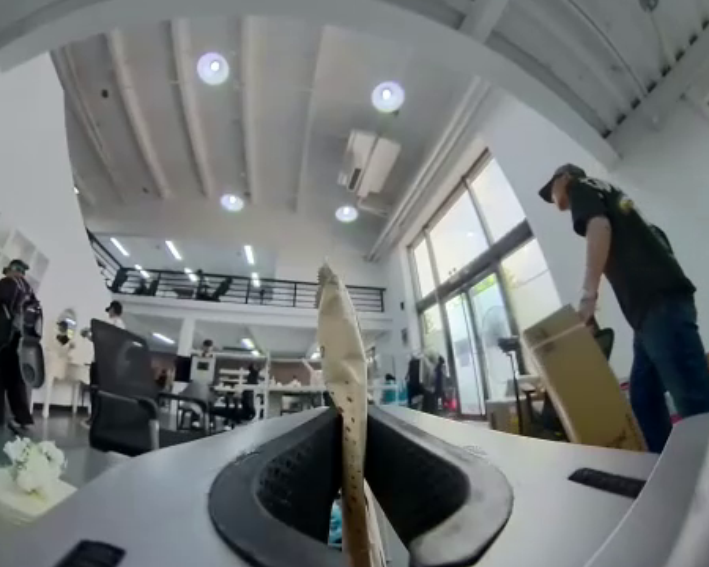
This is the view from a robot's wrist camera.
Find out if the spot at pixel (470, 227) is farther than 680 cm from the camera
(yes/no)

No.

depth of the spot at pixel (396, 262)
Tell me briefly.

Around 625 cm.

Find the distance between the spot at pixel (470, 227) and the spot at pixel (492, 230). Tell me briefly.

They're about 56 cm apart.

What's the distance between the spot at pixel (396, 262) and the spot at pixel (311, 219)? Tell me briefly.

roughly 284 cm

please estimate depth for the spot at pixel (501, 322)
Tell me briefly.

Its depth is about 328 cm.

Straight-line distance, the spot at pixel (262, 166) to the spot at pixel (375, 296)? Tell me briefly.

It's about 462 cm.

